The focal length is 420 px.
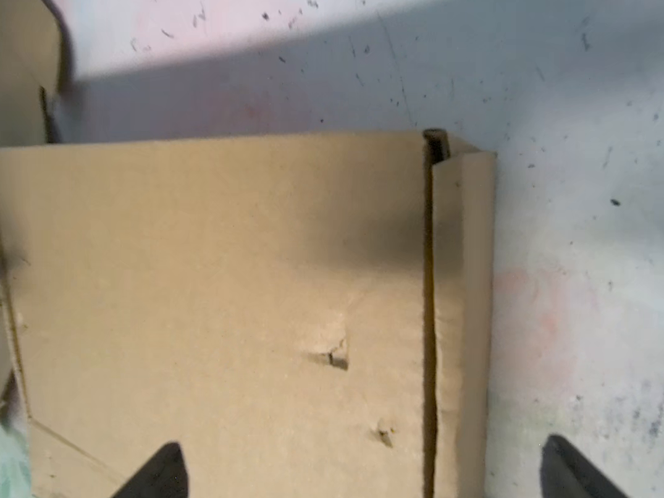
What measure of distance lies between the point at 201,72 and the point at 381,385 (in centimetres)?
17.5

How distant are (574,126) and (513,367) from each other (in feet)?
0.28

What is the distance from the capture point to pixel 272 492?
0.17 m

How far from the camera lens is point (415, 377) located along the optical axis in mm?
123

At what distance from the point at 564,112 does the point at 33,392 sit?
1.056 feet

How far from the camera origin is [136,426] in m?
0.21

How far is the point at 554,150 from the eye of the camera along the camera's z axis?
5.31 inches

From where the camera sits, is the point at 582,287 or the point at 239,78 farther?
the point at 239,78

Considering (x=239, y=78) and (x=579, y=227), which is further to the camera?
(x=239, y=78)

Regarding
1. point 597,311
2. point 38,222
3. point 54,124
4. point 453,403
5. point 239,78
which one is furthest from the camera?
point 54,124

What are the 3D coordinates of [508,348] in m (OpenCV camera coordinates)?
(0.067, 0.035, 0.157)

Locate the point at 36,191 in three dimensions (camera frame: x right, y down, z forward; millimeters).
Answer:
(-153, -29, 227)

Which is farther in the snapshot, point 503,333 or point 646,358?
point 503,333

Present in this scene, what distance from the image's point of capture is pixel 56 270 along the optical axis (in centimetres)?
23.1

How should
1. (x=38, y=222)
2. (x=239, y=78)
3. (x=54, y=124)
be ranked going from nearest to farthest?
(x=239, y=78)
(x=38, y=222)
(x=54, y=124)

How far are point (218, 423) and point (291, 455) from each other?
0.04m

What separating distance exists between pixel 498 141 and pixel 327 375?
0.316 ft

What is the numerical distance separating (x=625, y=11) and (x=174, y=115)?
213 mm

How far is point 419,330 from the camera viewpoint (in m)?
0.12

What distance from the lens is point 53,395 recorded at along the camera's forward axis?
260mm

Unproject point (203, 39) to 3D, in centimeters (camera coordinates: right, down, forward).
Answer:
(-6.5, -10.1, 21.3)

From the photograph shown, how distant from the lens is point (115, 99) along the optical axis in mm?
264

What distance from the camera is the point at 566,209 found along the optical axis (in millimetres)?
137
